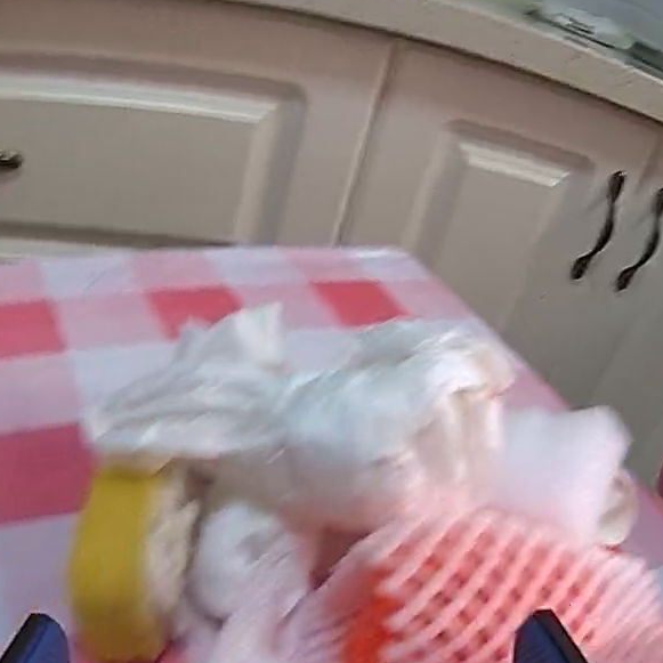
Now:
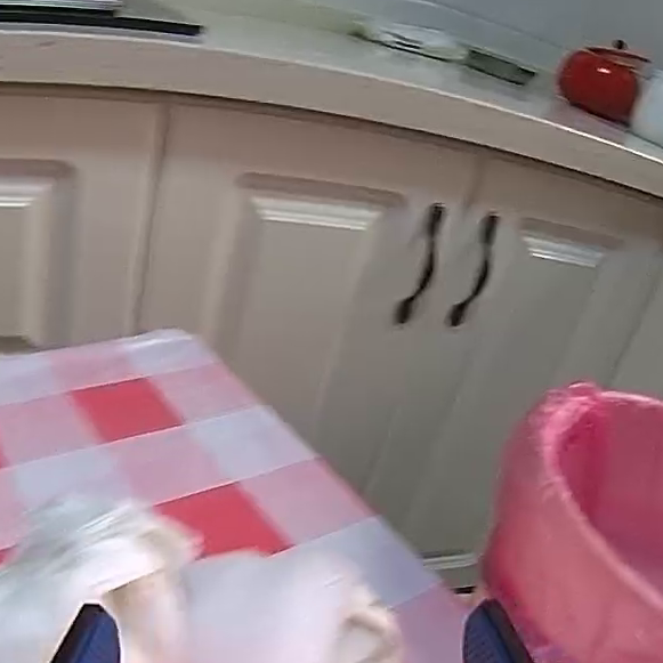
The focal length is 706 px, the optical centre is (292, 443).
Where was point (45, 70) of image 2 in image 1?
out of view
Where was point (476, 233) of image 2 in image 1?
[650, 204]
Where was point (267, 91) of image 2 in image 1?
[489, 47]
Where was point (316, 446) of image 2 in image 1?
hidden
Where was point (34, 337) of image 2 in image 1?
[243, 245]
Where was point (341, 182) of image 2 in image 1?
[540, 139]
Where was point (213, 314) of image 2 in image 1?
[411, 246]
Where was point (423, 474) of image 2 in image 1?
hidden
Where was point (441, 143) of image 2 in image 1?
[629, 116]
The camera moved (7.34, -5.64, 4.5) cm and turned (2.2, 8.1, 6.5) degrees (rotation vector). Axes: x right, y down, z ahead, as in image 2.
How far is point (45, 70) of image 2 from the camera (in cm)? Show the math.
Same point in image 1: out of view, so can't triangulate
Estimated depth ≈ 42.9 cm
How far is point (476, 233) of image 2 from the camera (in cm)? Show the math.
Same point in image 1: (650, 204)
Lens distortion: too large to triangulate
Estimated depth ≈ 66.2 cm
